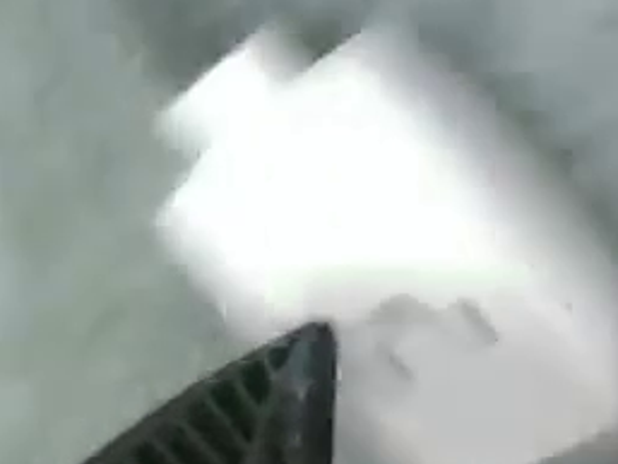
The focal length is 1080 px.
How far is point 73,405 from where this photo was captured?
0.420ft

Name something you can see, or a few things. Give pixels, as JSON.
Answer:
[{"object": "white outlet socket", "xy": [395, 258]}]

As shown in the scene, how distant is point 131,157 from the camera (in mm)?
120

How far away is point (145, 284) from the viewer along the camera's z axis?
0.408ft

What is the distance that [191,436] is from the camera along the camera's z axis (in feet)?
0.348

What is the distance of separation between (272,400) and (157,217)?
0.025 m

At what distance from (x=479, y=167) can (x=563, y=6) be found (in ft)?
0.067

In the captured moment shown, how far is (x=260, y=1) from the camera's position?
4.56 inches

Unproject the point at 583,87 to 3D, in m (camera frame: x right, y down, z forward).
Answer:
(0.031, -0.016, 0.121)

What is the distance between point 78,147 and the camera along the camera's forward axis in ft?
0.390

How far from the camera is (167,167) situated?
0.120 meters

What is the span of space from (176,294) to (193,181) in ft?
0.045

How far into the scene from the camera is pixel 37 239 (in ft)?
0.399

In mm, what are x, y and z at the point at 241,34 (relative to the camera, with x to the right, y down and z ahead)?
(-7, -21, 117)

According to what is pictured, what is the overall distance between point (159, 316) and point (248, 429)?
22 mm
